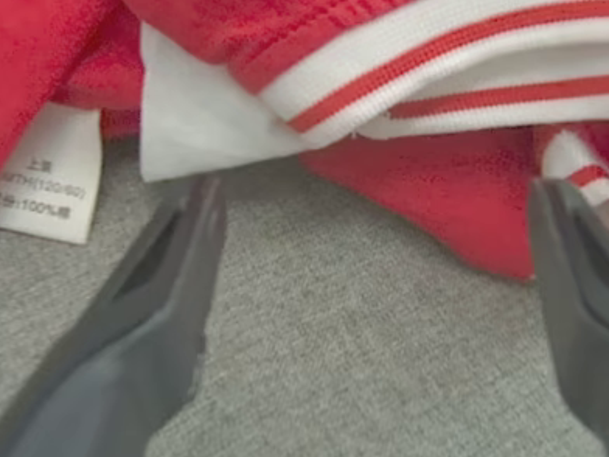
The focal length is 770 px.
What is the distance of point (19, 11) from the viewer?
0.154 metres

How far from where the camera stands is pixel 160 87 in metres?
0.152

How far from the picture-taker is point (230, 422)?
0.157 metres

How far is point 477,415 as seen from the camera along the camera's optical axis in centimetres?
16.3

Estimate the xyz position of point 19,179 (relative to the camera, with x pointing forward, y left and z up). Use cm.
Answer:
(17.8, 6.5, 1.2)

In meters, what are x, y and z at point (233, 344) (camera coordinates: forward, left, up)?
(0.165, 0.014, -0.024)

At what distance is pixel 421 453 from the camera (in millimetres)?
158

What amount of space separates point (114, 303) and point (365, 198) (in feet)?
0.346

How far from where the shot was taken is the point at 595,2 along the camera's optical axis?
0.114m

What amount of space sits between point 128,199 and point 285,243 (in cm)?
3.8

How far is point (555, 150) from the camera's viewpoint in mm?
141

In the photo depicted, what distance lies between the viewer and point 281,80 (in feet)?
0.419

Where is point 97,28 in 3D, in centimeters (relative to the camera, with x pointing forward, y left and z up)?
(15.9, 4.3, 4.2)

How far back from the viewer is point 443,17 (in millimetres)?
120

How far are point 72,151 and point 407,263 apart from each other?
0.081 meters

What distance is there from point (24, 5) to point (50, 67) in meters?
0.014

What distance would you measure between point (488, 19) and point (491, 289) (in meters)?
0.078
